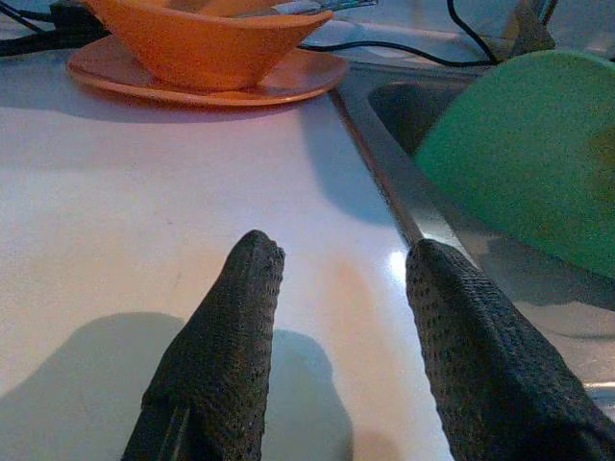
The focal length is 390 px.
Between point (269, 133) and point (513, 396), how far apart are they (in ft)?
0.734

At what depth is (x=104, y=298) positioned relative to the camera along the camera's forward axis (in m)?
0.127

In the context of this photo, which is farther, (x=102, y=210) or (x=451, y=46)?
(x=451, y=46)

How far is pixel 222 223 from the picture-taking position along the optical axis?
0.551ft

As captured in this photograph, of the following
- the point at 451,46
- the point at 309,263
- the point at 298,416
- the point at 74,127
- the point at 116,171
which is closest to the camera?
the point at 298,416

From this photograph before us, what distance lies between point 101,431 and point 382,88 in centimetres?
38.5

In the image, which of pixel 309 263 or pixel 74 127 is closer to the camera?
pixel 309 263

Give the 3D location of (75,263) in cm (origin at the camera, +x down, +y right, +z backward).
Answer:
(1.0, -8.4, -13.8)

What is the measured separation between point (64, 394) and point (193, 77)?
22.6cm

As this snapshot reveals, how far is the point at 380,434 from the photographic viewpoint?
0.104 meters

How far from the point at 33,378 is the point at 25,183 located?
11.2 centimetres

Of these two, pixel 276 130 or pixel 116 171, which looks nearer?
pixel 116 171

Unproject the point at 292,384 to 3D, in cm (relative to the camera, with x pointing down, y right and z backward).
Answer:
(4.3, -0.5, -11.2)

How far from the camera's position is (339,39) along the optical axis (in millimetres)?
479

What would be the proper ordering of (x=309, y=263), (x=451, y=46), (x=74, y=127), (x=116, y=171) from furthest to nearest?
1. (x=451, y=46)
2. (x=74, y=127)
3. (x=116, y=171)
4. (x=309, y=263)

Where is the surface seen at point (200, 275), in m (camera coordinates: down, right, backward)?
(0.015, -0.040, -0.140)

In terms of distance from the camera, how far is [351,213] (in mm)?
188

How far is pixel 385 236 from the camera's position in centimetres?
17.4

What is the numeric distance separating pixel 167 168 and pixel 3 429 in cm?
13.5

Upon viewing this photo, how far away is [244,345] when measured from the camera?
64mm

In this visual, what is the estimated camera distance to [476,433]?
2.38 inches

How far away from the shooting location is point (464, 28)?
0.447 meters

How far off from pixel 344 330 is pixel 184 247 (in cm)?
7.0
